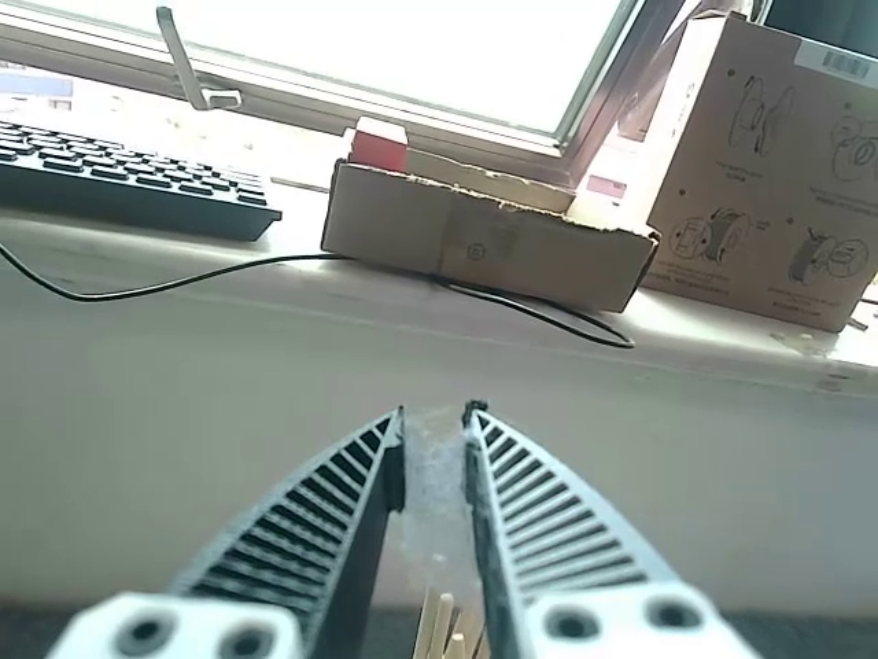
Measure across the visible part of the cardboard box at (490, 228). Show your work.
Real size ≈ 18.2 cm
Endpoints: (331, 194), (647, 263)
Size in pixels = sqrt((647 - 331)^2 + (263 - 194)^2) = 323 px
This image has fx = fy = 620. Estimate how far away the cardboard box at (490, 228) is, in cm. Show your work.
Depth = focal length * real size / size in pixels = 620 * 18.2 / 323 = 34.9 cm
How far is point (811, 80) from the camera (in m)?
0.401
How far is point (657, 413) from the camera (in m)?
0.440
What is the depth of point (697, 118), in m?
0.413
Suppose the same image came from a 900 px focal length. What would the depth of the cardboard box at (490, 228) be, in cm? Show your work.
Depth = focal length * real size / size in pixels = 900 * 18.2 / 323 = 50.7 cm
